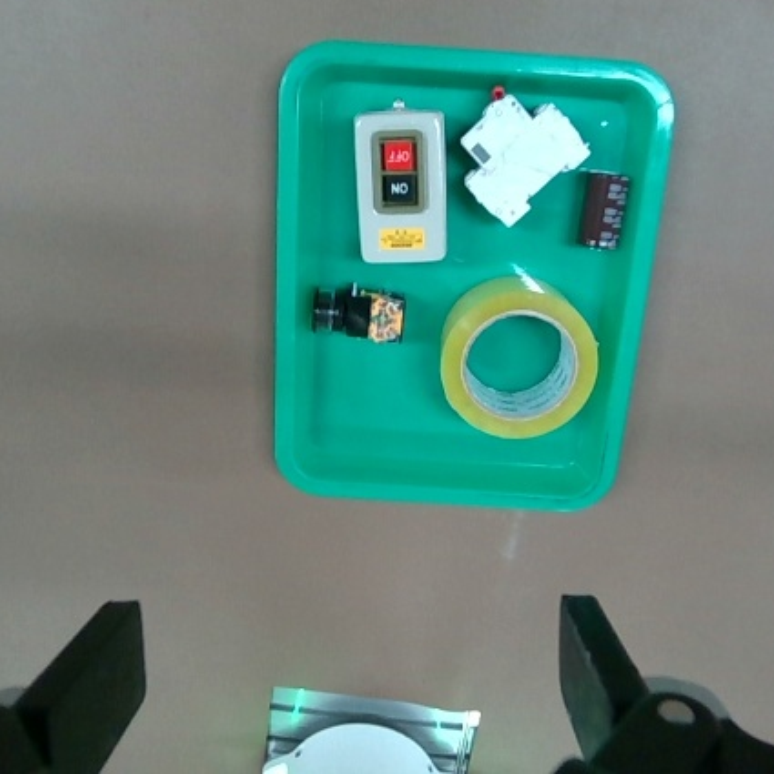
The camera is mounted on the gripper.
(1) Pushed sideways the long way to the frame's border, which border does the tape hit, right or left?
[A] right [B] left
Solution: [B] left
(2) Moving sideways at a steady speed, the tape would exit the picture slowest by heading which way, right or left?
[A] left [B] right
Solution: [A] left
